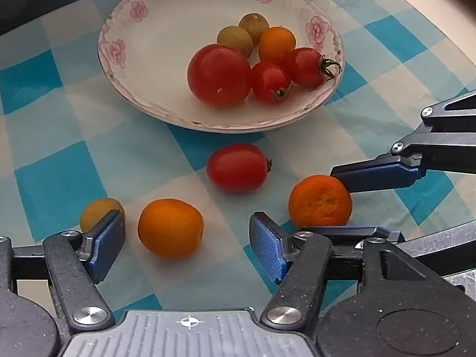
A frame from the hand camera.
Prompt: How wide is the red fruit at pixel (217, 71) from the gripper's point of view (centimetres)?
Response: Approx. 4.1 centimetres

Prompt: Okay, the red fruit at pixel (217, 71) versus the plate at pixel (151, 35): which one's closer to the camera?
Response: The red fruit

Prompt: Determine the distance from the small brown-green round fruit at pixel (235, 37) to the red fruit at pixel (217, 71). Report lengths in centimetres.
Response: Approx. 5.1 centimetres

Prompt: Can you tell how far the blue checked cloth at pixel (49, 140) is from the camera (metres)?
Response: Approx. 0.223 metres

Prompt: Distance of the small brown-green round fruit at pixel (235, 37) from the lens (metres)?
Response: Approx. 0.234 metres

